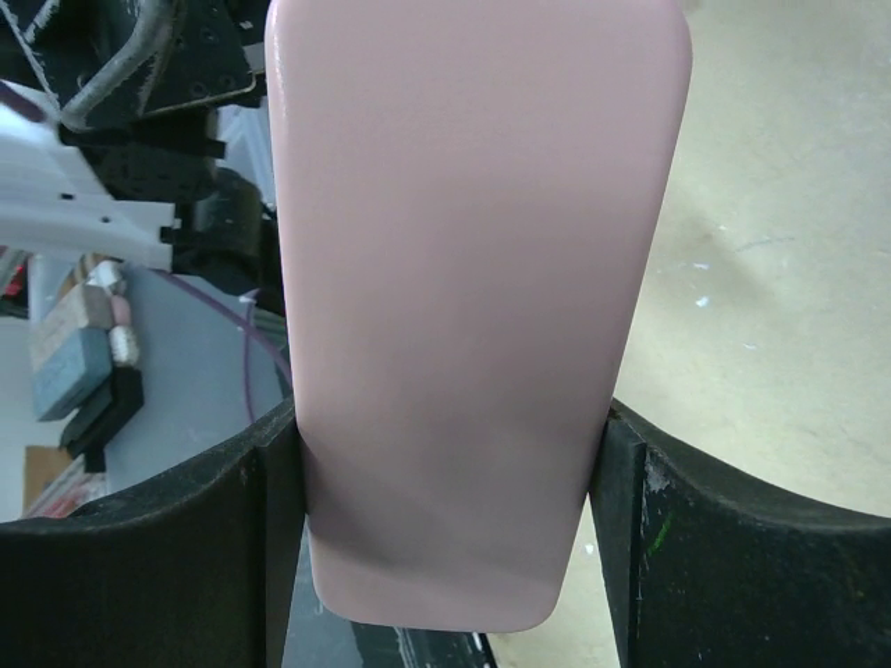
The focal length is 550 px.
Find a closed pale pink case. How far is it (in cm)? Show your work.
Position in the image: (474, 279)
Edges: (288, 315), (632, 315)
Size in the image = 632 - 288 = 344 px
Real size ≈ 6.4 cm
Distance from the camera = focal length × real size / size in the image = 550 × 6.4 / 344 = 10.2 cm
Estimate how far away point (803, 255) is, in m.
0.294
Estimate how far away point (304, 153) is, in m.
0.087
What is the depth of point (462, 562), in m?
0.133
